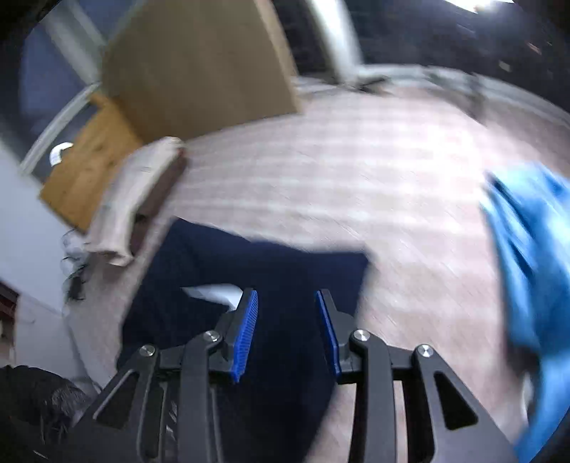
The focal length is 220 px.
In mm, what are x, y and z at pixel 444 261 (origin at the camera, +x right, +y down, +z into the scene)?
(119, 18, 134)

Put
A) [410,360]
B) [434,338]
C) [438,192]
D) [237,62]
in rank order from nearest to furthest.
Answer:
[410,360], [434,338], [438,192], [237,62]

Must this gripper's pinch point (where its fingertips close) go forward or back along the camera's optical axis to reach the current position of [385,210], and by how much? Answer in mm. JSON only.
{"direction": "forward", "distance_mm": 46}

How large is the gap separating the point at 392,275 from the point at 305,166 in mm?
155

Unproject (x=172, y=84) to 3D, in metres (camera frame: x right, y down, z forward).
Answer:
(-0.257, -0.349, 0.361)

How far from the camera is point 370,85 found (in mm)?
297

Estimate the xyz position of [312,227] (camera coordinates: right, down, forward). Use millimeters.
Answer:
(24, -9, 196)

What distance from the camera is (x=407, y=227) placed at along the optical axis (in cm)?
16.0

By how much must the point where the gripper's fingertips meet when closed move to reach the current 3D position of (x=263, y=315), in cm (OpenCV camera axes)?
(-1.9, 2.6, 3.9)

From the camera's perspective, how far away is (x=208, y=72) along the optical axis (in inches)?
12.95

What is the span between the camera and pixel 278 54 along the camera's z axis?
0.27m

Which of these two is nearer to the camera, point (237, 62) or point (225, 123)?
point (237, 62)

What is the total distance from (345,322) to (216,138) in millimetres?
422

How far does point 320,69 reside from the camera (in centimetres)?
39.5

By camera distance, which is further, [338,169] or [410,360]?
[338,169]

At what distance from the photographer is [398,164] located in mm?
194

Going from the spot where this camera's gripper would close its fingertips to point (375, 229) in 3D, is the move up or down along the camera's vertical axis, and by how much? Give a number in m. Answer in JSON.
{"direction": "up", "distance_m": 0.043}

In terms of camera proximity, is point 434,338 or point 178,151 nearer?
point 434,338

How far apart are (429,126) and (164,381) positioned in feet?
1.06

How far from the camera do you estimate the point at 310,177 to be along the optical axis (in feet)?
0.75

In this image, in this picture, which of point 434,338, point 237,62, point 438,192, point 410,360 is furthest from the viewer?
point 237,62

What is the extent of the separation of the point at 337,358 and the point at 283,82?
399mm

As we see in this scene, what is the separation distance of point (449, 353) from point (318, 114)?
33.1cm

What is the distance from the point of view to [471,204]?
0.14m

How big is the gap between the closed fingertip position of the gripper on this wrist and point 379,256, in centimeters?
8.0

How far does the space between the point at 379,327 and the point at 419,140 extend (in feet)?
0.67

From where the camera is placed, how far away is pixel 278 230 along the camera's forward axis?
0.687ft
